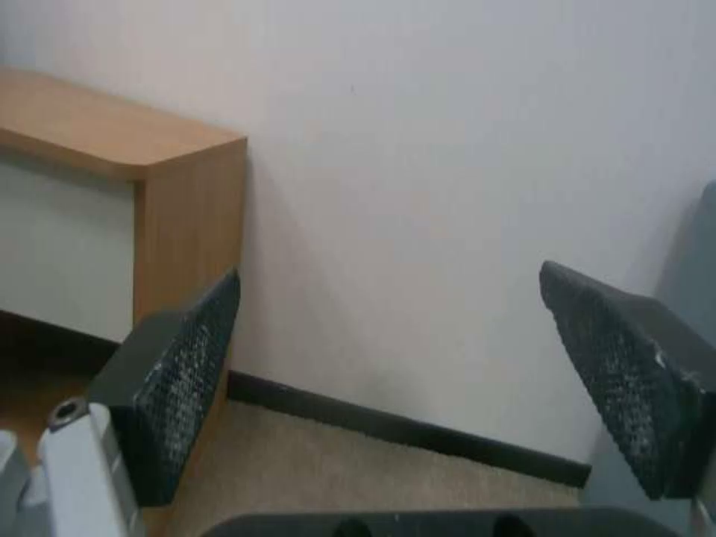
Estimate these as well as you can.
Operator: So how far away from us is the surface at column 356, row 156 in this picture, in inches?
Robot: The surface at column 356, row 156 is at a depth of 27.2 in.
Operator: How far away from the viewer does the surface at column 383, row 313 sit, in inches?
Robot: The camera is separated from the surface at column 383, row 313 by 30.8 in.
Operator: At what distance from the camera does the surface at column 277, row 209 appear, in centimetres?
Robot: In camera coordinates, the surface at column 277, row 209 has a depth of 72.2 cm.
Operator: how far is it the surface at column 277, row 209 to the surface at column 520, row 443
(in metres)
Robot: A string stretched from the surface at column 277, row 209 to the surface at column 520, row 443 would measure 0.703 m.
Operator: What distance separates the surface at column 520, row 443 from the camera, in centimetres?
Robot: From the lens, the surface at column 520, row 443 is about 87.0 cm away.
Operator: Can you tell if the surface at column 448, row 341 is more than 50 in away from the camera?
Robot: no
